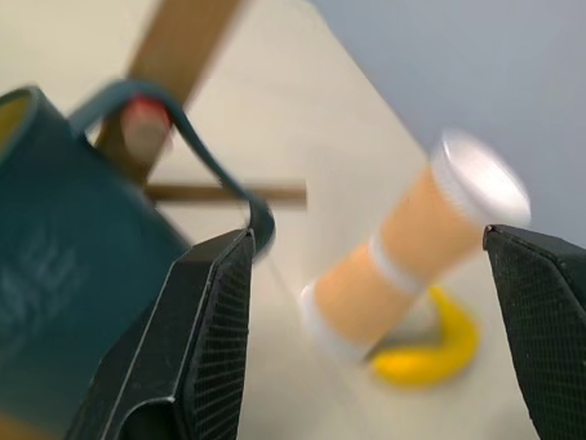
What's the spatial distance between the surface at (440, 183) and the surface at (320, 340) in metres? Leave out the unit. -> 0.133
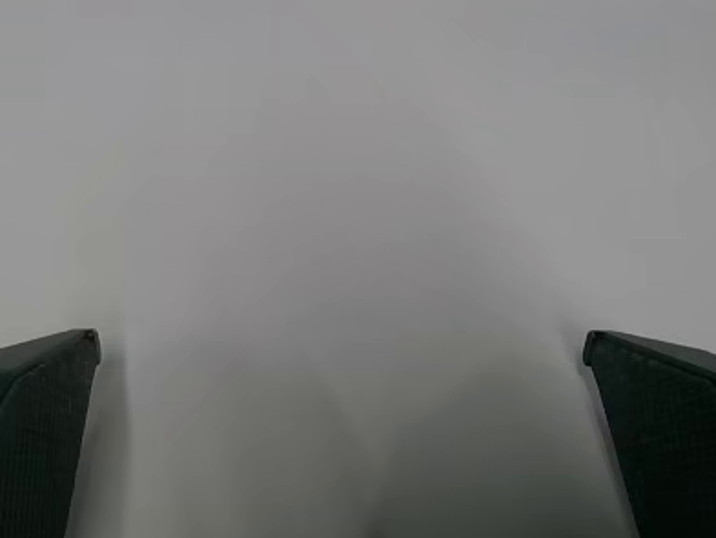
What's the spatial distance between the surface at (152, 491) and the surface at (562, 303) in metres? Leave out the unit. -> 0.069
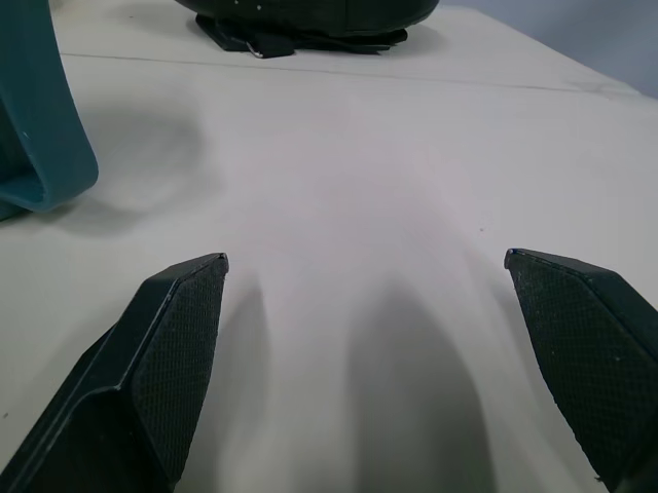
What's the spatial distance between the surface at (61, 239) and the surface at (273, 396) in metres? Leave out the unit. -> 0.090
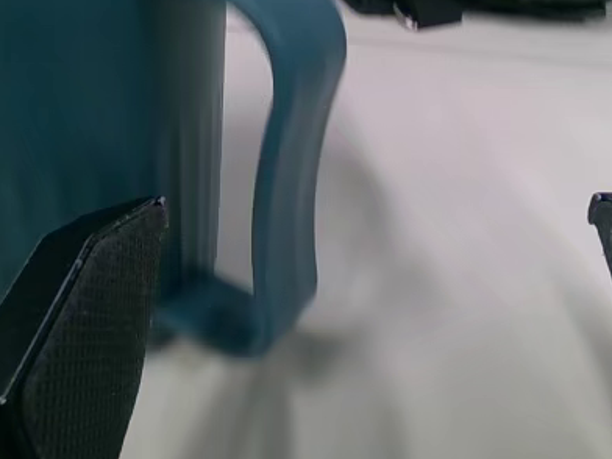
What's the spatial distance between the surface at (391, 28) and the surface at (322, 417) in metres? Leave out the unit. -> 0.246
